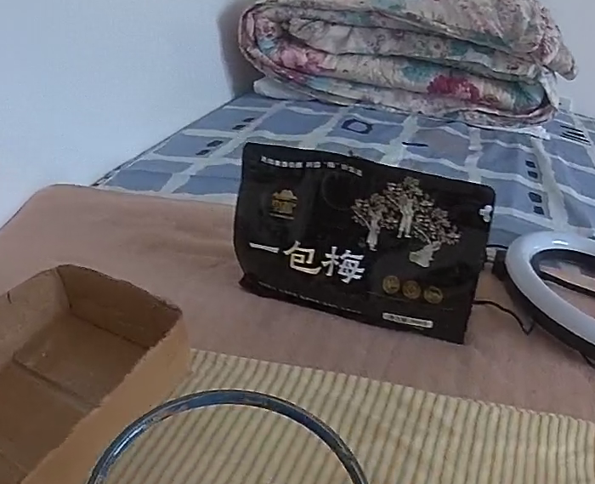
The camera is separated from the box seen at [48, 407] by 37.8 cm.
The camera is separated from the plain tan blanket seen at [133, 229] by 64.8 cm.
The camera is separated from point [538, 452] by 35.5 cm.
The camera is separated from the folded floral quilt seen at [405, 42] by 108.5 cm.
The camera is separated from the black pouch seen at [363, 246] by 47.5 cm.
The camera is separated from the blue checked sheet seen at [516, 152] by 98.1 cm.
